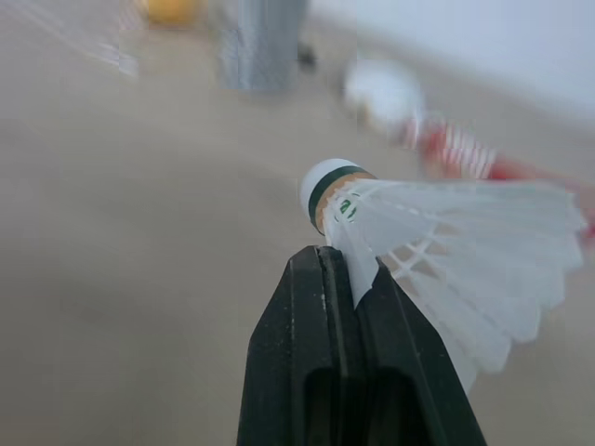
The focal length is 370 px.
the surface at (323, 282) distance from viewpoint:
0.07 metres.
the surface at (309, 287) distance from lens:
0.07 metres.
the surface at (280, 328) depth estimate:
0.06 metres.
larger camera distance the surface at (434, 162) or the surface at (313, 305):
The surface at (434, 162).
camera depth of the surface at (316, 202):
0.11 metres.
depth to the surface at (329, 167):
0.11 metres.
